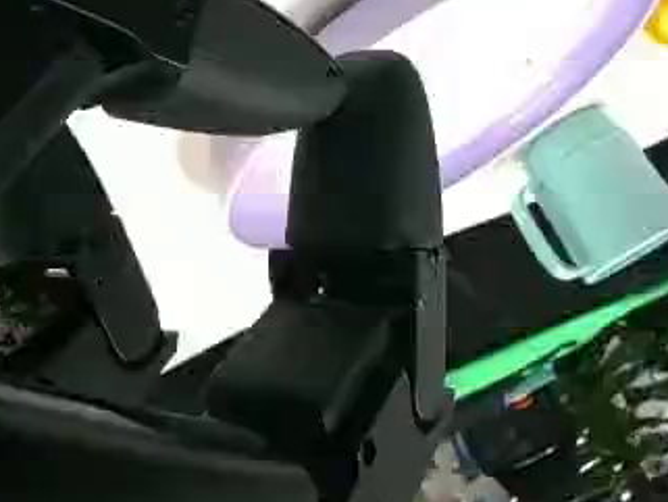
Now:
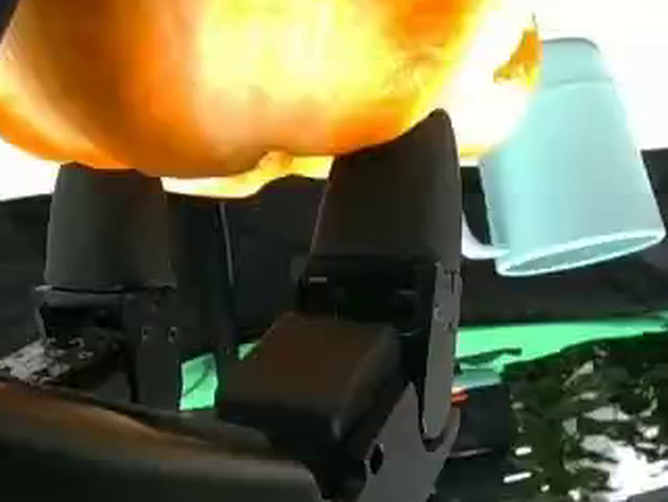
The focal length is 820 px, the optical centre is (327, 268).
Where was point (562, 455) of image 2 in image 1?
[622, 430]
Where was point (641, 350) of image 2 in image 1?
[662, 309]
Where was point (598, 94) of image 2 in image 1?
[617, 140]
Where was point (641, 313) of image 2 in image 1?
[666, 276]
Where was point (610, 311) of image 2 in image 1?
[641, 283]
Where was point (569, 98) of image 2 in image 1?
[596, 149]
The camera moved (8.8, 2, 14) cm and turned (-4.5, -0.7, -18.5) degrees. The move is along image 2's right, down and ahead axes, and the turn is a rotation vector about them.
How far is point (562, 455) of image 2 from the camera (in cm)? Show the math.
Same point in image 1: (622, 430)
Lens distortion: small
Corrected for the turn = (622, 430) rotated by (4.5, 0.7, 18.5) degrees = (572, 451)
Shift in x = 572 - 562 = 10 px
Pixels from centre = 572 - 327 = 245 px
Depth = (focal length × move right - pixels from centre × move ahead) / shift = (820 × 8.8 - 245 × 14) / 10 = (7216 - 3430) / 10 = 3786 / 10 = 378.6 cm
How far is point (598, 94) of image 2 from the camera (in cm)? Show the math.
Same point in image 1: (617, 140)
Lens distortion: small
Corrected for the turn = (617, 140) rotated by (4.5, 0.7, 18.5) degrees = (668, 176)
Shift in y = 176 - 94 = 82 px
Pixels from centre = 176 - 268 = -92 px
Depth = (focal length × move down - pixels from centre × move ahead) / shift = (820 × 2 - (-92) × 14) / 82 = (1640 - (-1288)) / 82 = 2928 / 82 = 35.7 cm
